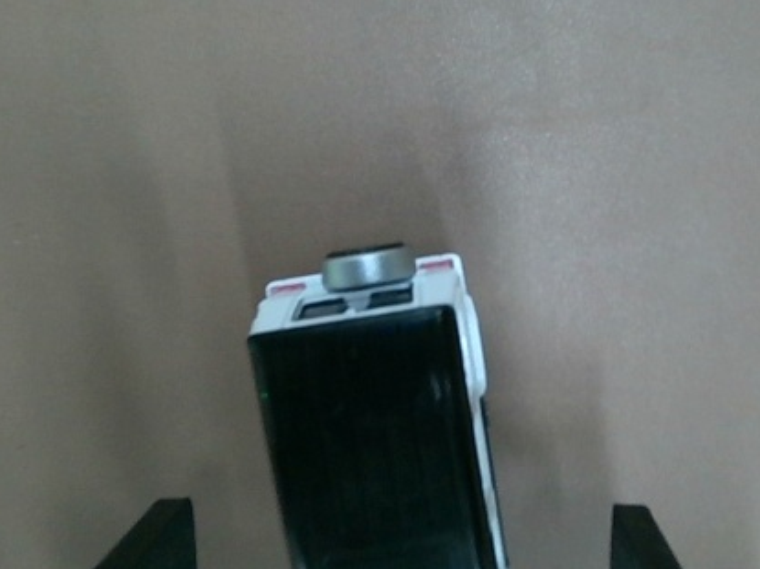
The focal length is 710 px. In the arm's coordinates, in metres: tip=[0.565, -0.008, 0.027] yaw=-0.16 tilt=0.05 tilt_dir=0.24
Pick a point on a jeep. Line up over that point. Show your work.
Jeep: pixel (385, 452)
Where the gripper would land: (410, 522)
Error right in the image ≈ -0.004 m
Error up in the image ≈ 0.026 m
Image right, in the arm's axes = (cos(yaw), sin(yaw)) = (cos(-0.16), sin(-0.16)) = (0.987, -0.159)
Image up, in the arm's axes = (-sin(yaw), cos(yaw)) = (0.159, 0.987)
Move = error right · image right + error up · image up = -0.004 · (0.987, -0.159) + 0.026 · (0.159, 0.987) = (0.000, 0.026) m
Target = tip + move = (0.565, -0.008) + (0.000, 0.026) = (0.565, 0.018) m
Distance to move = √(0.000² + 0.026²) = 0.026 m
Lined up before moving (within 0.02 m)? 0.026 ≥ 0.02, so no
